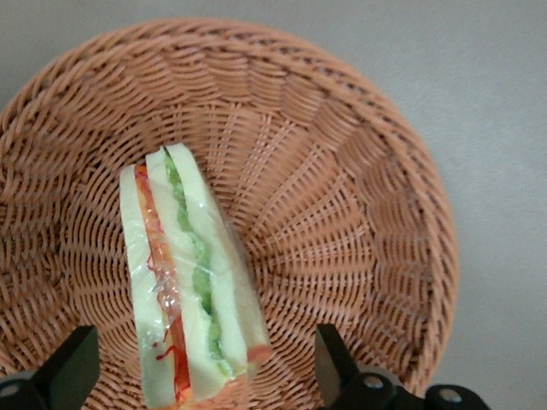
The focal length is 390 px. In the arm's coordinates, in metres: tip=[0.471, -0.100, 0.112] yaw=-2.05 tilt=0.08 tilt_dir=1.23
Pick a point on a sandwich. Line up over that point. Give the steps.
Sandwich: pixel (188, 298)
Going straight down, the gripper lands at: (233, 306)
Gap right in the image ≈ -0.022 m
Gap up in the image ≈ 0.003 m
Image right, in the arm's axes = (cos(yaw), sin(yaw)) = (cos(-2.05), sin(-2.05)) = (-0.461, -0.887)
Image up, in the arm's axes = (-sin(yaw), cos(yaw)) = (0.887, -0.461)
Move = gap right × image right + gap up × image up = -0.022 × (-0.461, -0.887) + 0.003 × (0.887, -0.461) = (0.013, 0.018) m
Target = tip + move = (0.471, -0.100) + (0.013, 0.018) = (0.484, -0.082) m
Distance to move = √(0.013² + 0.018²) = 0.022 m
Lined up before the move (within 0.02 m)? 0.022 ≥ 0.02, so no
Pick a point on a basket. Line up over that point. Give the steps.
Basket: pixel (351, 189)
Going straight down, the gripper lands at: (233, 306)
Gap right in the image ≈ 0.067 m
Gap up in the image ≈ 0.045 m
Image right, in the arm's axes = (cos(yaw), sin(yaw)) = (cos(-2.05), sin(-2.05)) = (-0.461, -0.887)
Image up, in the arm's axes = (-sin(yaw), cos(yaw)) = (0.887, -0.461)
Move = gap right × image right + gap up × image up = 0.067 × (-0.461, -0.887) + 0.045 × (0.887, -0.461) = (0.009, -0.080) m
Target = tip + move = (0.471, -0.100) + (0.009, -0.080) = (0.480, -0.180) m
Distance to move = √(0.009² + (-0.080)²) = 0.081 m
Lined up before the move (within 0.02 m)? 0.081 ≥ 0.02, so no
